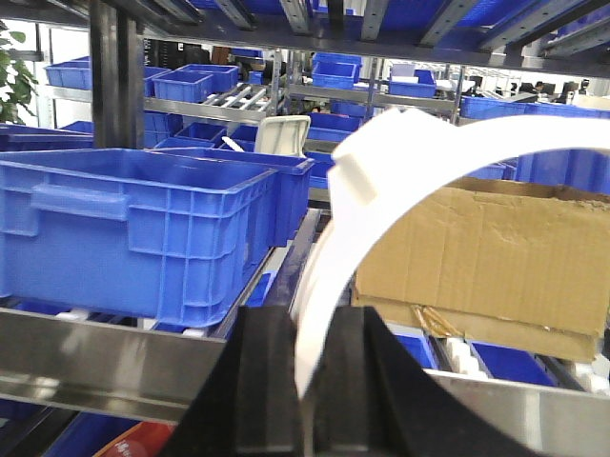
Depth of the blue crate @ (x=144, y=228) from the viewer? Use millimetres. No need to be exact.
518 mm.

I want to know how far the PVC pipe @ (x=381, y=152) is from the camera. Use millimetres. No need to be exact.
115 mm.

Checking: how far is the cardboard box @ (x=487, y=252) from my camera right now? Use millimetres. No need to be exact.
556 mm.

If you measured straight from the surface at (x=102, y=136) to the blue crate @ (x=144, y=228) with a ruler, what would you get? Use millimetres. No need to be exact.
750 mm.

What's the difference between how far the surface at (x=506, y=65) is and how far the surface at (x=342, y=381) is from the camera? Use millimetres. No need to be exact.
1084 mm.

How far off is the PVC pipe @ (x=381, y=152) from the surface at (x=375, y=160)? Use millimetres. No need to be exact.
3 mm.

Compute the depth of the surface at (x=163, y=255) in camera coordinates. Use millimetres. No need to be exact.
519 mm.

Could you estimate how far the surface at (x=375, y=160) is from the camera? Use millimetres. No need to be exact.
114 mm.

